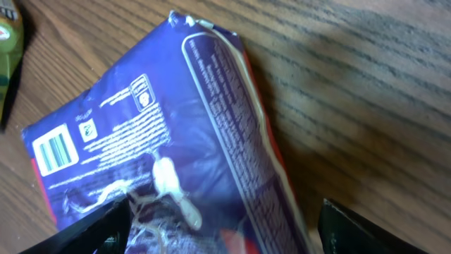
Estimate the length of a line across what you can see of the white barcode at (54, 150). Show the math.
Actual size: about 1.8 cm
Edge pixels: (47, 133), (61, 168)
Size in the image = sqrt((61 - 47)^2 + (168 - 133)^2) = 38 px
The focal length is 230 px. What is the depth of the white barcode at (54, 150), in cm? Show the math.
Distance = focal length * actual size / size in the image = 230 * 1.8 / 38 = 10.9 cm
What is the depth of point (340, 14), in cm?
10.1
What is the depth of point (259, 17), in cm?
11.5
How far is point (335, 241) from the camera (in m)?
0.082
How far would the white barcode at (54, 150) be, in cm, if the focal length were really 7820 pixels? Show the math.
Distance = focal length * actual size / size in the image = 7820 * 1.8 / 38 = 370.4 cm
